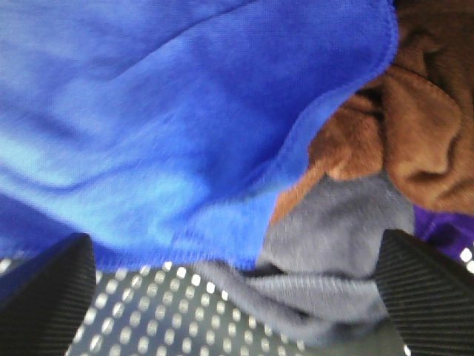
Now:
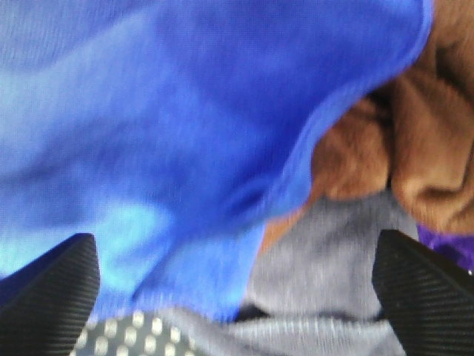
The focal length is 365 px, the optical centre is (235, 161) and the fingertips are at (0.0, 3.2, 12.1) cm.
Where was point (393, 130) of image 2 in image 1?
[384, 123]
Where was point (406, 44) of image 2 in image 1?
[379, 58]
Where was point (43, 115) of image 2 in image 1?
[112, 112]
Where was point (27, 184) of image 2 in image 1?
[100, 163]
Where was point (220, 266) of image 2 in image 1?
[239, 227]
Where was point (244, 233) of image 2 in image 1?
[253, 201]
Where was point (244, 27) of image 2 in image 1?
[260, 42]
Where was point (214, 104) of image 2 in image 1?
[238, 101]
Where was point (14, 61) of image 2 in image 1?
[93, 74]
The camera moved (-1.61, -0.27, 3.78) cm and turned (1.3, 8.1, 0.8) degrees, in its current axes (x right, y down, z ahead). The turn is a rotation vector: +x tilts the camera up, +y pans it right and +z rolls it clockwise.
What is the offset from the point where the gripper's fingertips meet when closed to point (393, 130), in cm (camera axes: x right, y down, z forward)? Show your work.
Match in image 1: (384, 123)
Lens distortion: small
With the camera's turn undone = (384, 123) rotated by (-1.3, -8.1, -0.8) degrees = (326, 131)
Disparity in x = 326 - 393 = -67 px
Pixels from centre = 326 - 235 = 91 px
Depth = (focal length * move right - pixels from centre * move ahead) / disparity = (365 * (-1.61) - 91 * 3.78) / (-67) = (-587.65 - 343.98) / (-67) = -931.63 / (-67) = 13.9 cm
Right of the camera = (x - centre x) * depth / focal length = (393 - 235) * 13.9 / 365 = 6.0 cm
Down from the camera = (y - centre y) * depth / focal length = (130 - 161) * 13.9 / 365 = -1.2 cm
Offset = (right, down, depth) - fingertips = (6.0, -1.2, 13.9) - (0.0, 3.2, 12.1) = (6.0, -4.4, 1.8) cm
Would the fingertips close on that exact spot? no
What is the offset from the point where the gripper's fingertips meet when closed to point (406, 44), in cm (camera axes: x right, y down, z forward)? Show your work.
Match in image 1: (379, 58)
Lens distortion: small
With the camera's turn undone = (379, 58) rotated by (-1.3, -8.1, -0.8) degrees = (320, 70)
Disparity in x = 320 - 406 = -86 px
Pixels from centre = 320 - 235 = 85 px
Depth = (focal length * move right - pixels from centre * move ahead) / disparity = (365 * (-1.61) - 85 * 3.78) / (-86) = (-587.65 - 321.3) / (-86) = -908.95 / (-86) = 10.6 cm
Right of the camera = (x - centre x) * depth / focal length = (406 - 235) * 10.6 / 365 = 5.0 cm
Down from the camera = (y - centre y) * depth / focal length = (44 - 161) * 10.6 / 365 = -3.4 cm
Offset = (right, down, depth) - fingertips = (5.0, -3.4, 10.6) - (0.0, 3.2, 12.1) = (5.0, -6.6, -1.5) cm
Would the fingertips close on that exact spot? no
